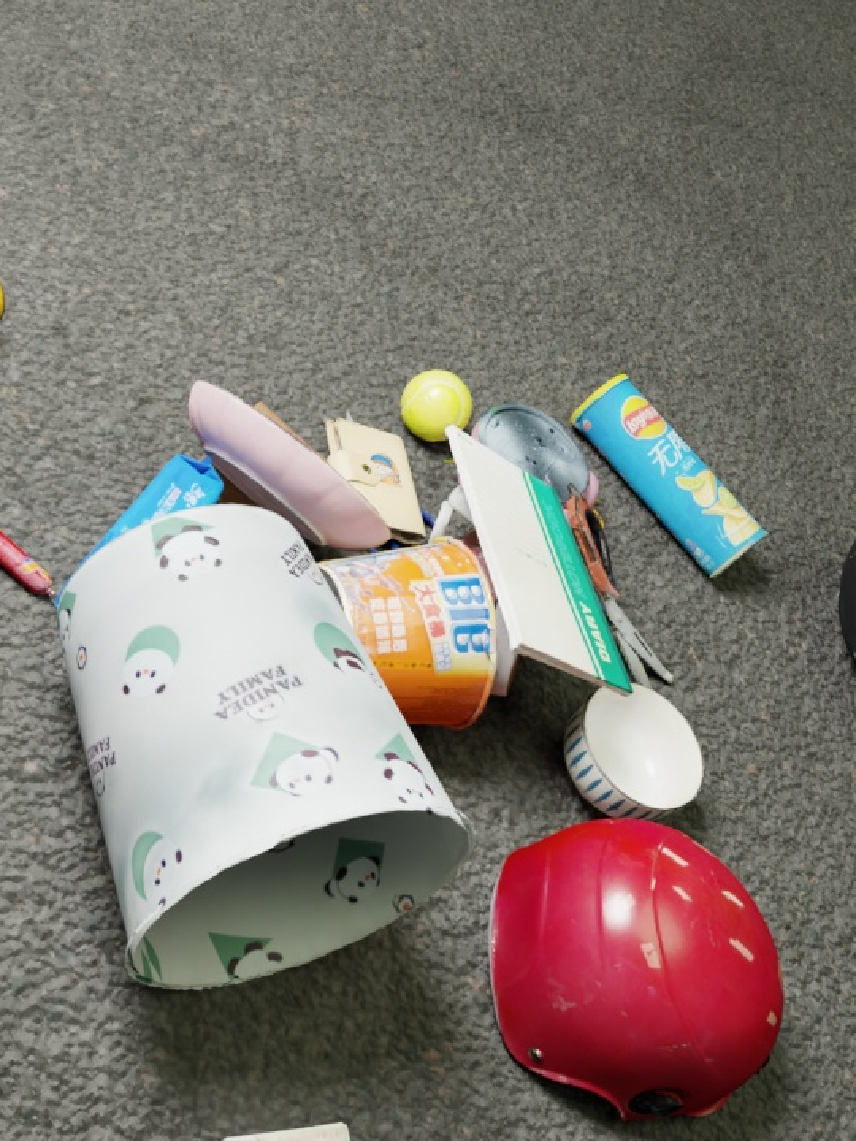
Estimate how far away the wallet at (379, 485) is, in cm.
125.7
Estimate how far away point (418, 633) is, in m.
1.052
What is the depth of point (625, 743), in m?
1.157
